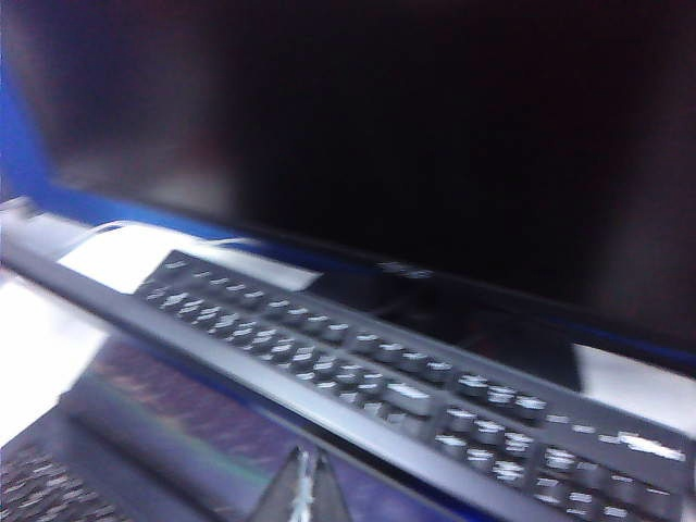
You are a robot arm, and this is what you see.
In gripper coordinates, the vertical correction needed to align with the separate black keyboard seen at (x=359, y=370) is 18.4 centimeters down.
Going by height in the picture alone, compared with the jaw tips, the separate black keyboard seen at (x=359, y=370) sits higher.
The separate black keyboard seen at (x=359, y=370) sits 28.1 centimeters from the gripper's fingertips.
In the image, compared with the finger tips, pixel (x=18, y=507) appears lower.
